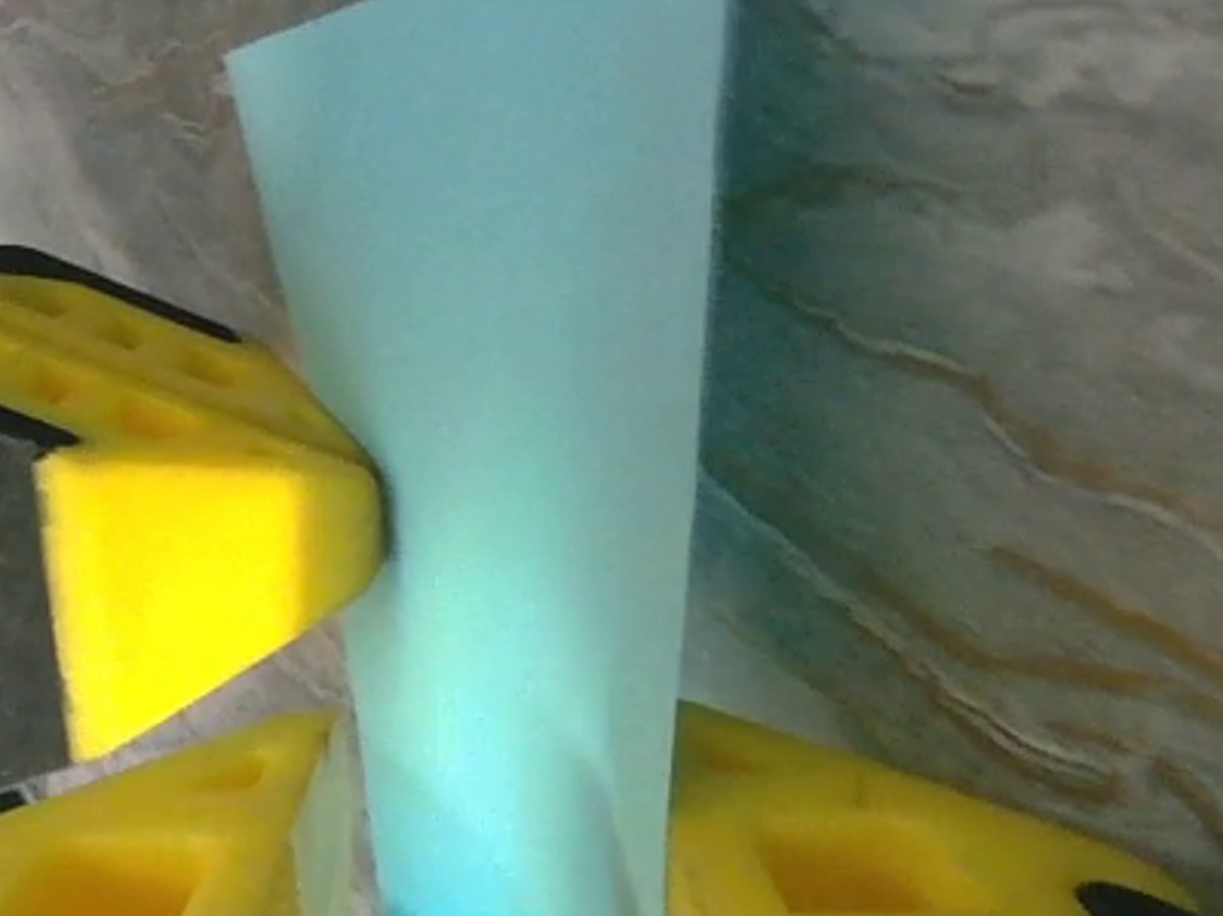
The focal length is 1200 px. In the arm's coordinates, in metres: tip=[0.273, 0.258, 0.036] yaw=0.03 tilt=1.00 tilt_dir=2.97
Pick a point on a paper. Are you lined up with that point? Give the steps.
Paper: pixel (482, 145)
Spot straight below the gripper: (584, 717)
Error right in the image ≈ -0.021 m
Error up in the image ≈ 0.045 m
Image right, in the arm's axes = (cos(yaw), sin(yaw)) = (cos(0.03), sin(0.03)) = (1.000, 0.030)
Image up, in the arm's axes = (-sin(yaw), cos(yaw)) = (-0.030, 1.000)
Move = error right × image right + error up × image up = -0.021 × (1.000, 0.030) + 0.045 × (-0.030, 1.000) = (-0.022, 0.044) m
Target = tip + move = (0.273, 0.258) + (-0.022, 0.044) = (0.251, 0.302) m
Length of the move = √((-0.022)² + 0.044²) = 0.049 m
Lined up (within 0.02 m)? 0.049 ≥ 0.02, so no
